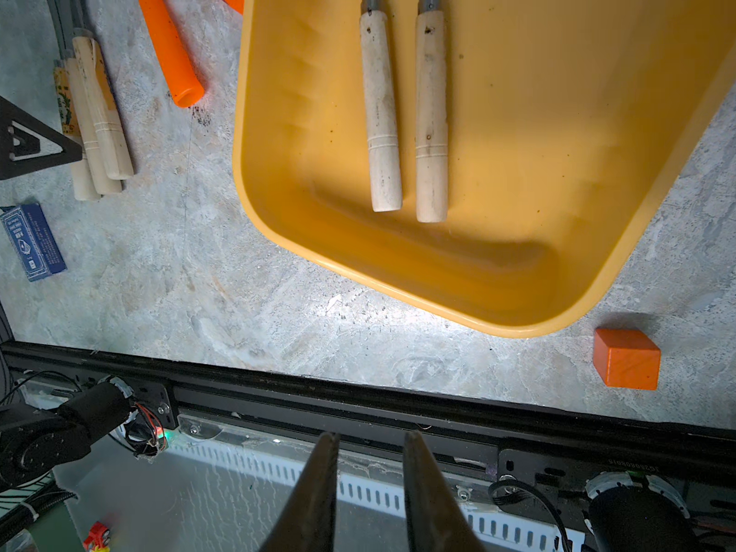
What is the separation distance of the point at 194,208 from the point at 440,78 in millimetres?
275

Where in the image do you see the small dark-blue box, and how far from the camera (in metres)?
(33, 241), 0.408 metres

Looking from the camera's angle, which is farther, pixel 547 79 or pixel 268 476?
pixel 268 476

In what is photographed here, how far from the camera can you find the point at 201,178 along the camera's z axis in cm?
32.2

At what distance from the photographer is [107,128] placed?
316 mm

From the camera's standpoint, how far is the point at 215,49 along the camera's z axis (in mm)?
280

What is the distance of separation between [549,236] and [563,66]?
104 mm

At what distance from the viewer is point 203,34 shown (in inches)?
11.01

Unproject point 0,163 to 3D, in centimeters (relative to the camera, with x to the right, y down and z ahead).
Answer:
(-31.5, -9.0, 26.0)

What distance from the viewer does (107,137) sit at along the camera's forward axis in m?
0.317

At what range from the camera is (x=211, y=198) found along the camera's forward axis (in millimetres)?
324

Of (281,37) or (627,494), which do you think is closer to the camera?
(281,37)

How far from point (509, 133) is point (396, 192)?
0.088 m

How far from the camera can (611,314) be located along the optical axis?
23.6cm

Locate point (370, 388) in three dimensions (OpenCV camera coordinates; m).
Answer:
(0.003, 0.111, 0.330)

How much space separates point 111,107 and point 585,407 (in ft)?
1.728

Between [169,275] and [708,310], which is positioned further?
[169,275]

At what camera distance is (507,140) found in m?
0.224
